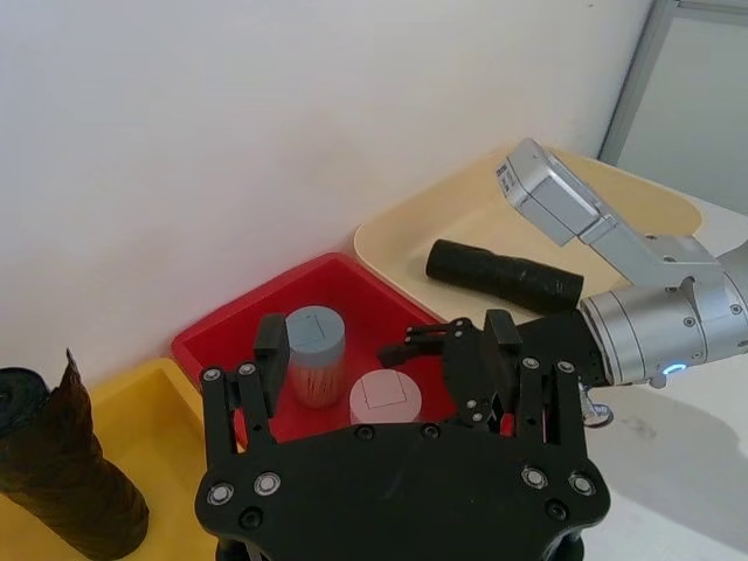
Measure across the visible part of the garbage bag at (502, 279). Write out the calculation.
Real size ~ 4.7 cm
Edges: (498, 296), (510, 256)
Size in the image = sqrt((510 - 498)**2 + (296 - 256)**2) = 42 px
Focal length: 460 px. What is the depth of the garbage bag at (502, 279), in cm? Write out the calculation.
Depth = focal length * real size / size in the image = 460 * 4.7 / 42 = 51.5 cm
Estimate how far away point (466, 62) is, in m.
0.49
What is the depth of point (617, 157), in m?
0.92
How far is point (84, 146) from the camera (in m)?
0.26
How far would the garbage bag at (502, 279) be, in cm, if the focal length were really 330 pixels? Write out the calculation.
Depth = focal length * real size / size in the image = 330 * 4.7 / 42 = 36.9 cm
